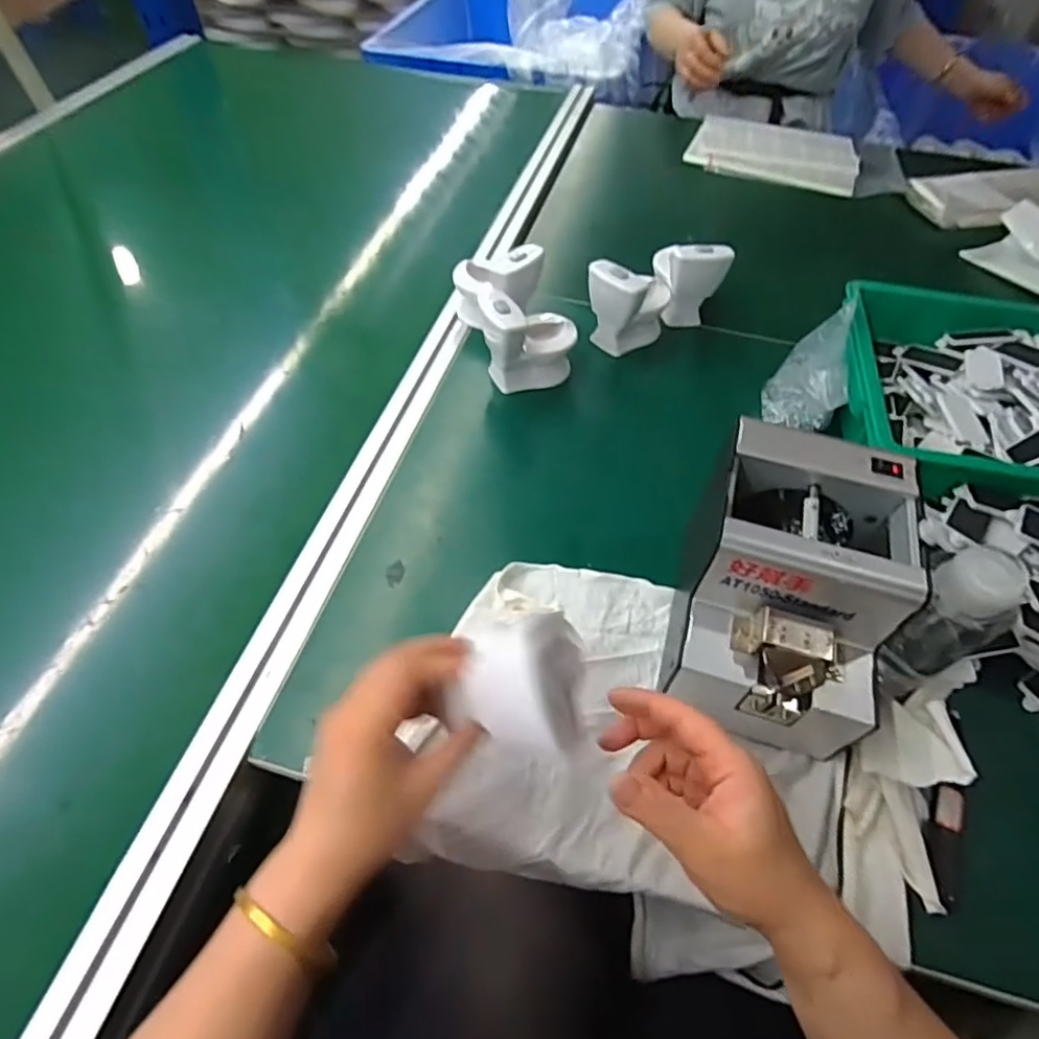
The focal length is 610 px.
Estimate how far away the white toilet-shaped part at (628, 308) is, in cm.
69.3
